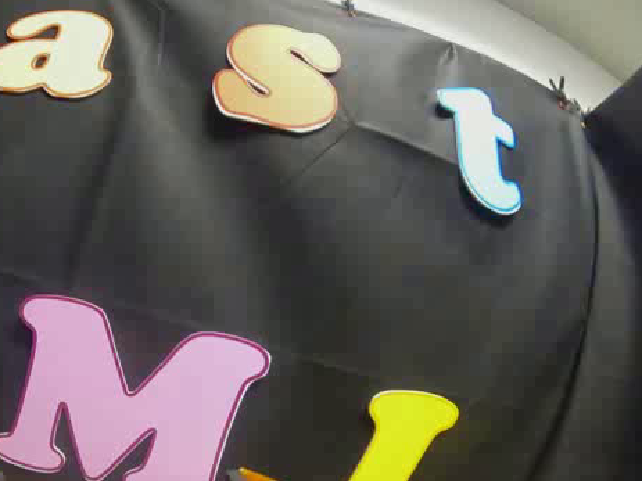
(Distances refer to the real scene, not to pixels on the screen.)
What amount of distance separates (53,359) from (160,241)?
0.764 ft

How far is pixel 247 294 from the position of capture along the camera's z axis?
580mm

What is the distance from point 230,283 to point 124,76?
0.397 m

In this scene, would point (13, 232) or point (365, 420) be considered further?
point (365, 420)

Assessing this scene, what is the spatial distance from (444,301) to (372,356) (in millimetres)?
150

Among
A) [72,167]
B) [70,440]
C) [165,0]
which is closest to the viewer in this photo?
[70,440]

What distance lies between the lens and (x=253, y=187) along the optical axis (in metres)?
0.618

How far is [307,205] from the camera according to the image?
632 mm

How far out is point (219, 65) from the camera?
0.659 m

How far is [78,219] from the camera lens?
1.750ft

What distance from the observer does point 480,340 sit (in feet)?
2.183

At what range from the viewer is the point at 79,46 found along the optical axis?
59.7 cm

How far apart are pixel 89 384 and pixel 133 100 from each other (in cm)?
47.5

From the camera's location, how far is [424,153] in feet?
2.354

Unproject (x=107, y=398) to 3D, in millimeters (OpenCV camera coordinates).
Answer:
(-266, 236, 495)

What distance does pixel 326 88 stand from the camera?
0.697 m

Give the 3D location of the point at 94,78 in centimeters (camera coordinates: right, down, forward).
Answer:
(-31.9, -30.0, 58.9)

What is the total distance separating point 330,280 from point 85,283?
33.4cm

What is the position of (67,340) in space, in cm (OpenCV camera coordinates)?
(-32.2, 14.8, 49.2)

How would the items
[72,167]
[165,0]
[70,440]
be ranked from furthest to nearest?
[165,0], [72,167], [70,440]

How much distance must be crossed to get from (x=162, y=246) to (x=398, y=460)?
0.499 m

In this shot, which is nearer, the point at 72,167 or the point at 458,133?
the point at 72,167

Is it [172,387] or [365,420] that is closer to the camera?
[172,387]
